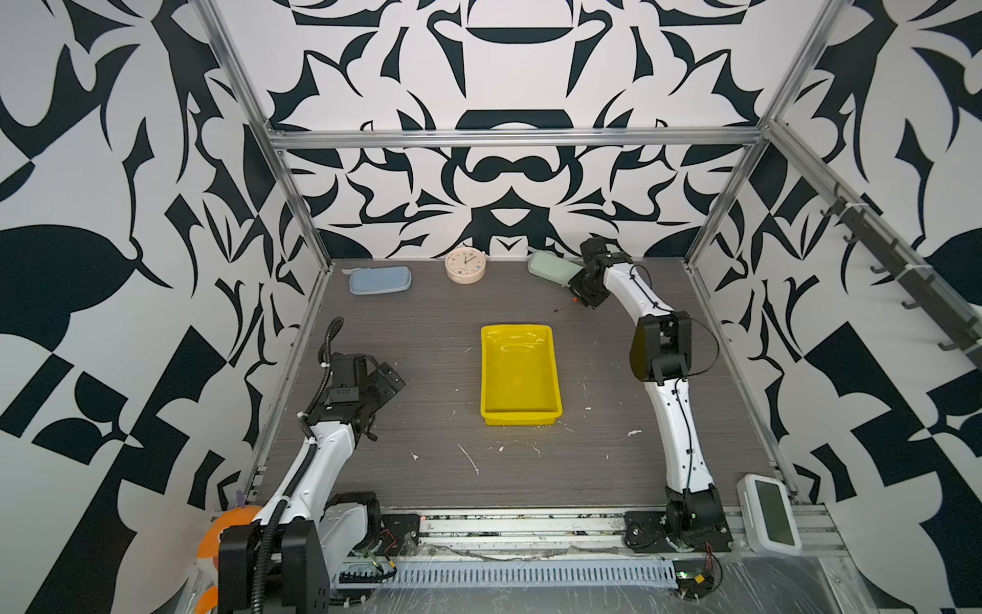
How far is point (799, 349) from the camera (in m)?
0.846
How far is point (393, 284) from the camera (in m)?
1.146
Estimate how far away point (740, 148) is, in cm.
99.2
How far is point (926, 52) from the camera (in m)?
0.604
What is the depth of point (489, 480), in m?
0.828
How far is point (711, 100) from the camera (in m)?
0.895
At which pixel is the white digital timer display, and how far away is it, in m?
(768, 519), 0.730 m
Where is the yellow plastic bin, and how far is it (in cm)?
(520, 385), 95.9 cm
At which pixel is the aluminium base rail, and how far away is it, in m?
(819, 533), 0.766 m
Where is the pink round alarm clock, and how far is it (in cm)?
(464, 265), 118.4 cm
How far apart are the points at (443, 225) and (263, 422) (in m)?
0.706
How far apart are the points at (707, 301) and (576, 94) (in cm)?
73.7
